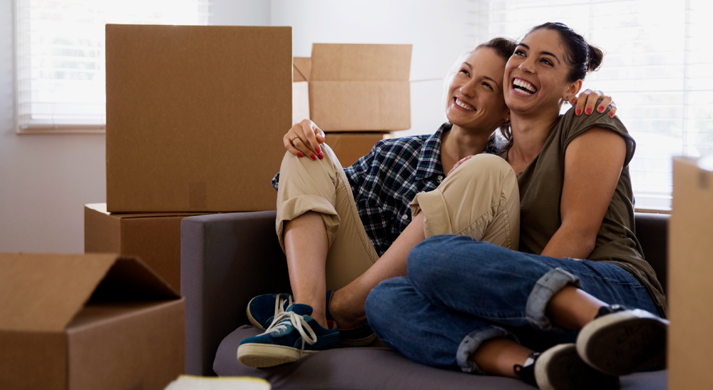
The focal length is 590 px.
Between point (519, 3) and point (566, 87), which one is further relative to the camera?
point (519, 3)

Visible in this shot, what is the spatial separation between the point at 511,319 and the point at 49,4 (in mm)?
2360

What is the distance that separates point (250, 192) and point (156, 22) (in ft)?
4.97

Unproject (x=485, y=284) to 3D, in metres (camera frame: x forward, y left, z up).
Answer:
(0.85, -0.18, -0.13)

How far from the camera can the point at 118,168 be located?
143 centimetres

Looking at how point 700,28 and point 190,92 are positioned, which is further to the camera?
point 700,28

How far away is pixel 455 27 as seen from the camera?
2420mm

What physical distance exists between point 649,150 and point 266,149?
1367mm

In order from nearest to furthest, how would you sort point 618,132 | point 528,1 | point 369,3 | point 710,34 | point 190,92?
1. point 618,132
2. point 190,92
3. point 710,34
4. point 528,1
5. point 369,3

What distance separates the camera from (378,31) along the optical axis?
2643 mm

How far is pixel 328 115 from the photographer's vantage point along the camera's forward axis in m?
2.03

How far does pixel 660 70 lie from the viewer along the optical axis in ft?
6.59

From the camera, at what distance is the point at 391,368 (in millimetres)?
930

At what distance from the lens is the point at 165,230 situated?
1437 millimetres

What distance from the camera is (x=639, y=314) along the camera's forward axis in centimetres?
71

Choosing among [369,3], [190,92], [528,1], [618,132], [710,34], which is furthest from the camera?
[369,3]

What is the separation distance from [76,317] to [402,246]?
2.17ft

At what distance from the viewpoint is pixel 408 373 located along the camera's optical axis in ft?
2.98

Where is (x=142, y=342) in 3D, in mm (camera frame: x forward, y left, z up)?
(592, 214, -148)

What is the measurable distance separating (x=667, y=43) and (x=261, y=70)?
4.60 feet

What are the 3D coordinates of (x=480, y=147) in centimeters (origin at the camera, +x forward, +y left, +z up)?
(145, -30, 12)

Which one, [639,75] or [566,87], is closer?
[566,87]

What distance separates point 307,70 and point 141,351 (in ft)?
5.16
